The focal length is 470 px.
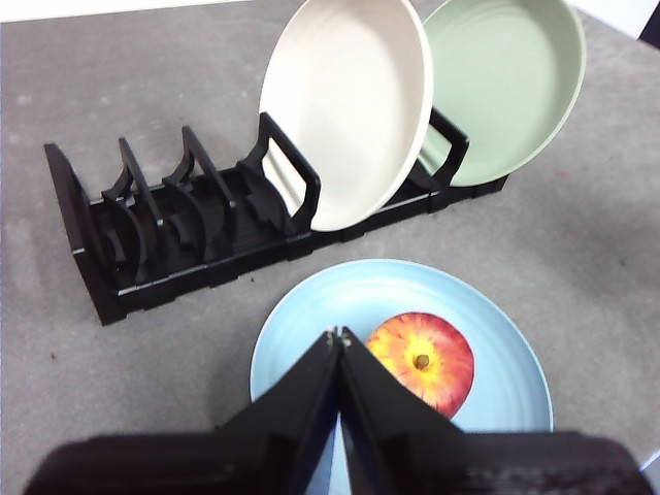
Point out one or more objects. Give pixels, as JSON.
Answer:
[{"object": "rack", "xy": [155, 237]}]

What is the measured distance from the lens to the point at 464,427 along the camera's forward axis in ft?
1.04

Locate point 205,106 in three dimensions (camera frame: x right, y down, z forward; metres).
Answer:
(-0.153, -0.164, 0.544)

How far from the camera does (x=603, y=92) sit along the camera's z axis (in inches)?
26.98

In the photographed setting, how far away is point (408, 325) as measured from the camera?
28.8 cm

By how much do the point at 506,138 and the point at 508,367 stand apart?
21.6cm

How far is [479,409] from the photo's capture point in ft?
1.07

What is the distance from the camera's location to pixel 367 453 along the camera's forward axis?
0.08 m

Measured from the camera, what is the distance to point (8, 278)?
0.36 metres

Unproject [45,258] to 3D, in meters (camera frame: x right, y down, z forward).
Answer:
(-0.231, 0.008, 0.373)

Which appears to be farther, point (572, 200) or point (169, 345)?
point (572, 200)

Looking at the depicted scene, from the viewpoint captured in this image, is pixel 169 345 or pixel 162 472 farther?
pixel 169 345

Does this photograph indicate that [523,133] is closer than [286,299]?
No

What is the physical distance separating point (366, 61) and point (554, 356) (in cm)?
27.9

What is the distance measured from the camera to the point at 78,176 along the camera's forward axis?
441mm

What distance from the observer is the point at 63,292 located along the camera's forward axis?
1.163 ft

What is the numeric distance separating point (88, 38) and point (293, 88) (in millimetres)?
360

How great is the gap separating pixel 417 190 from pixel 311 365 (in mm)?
367
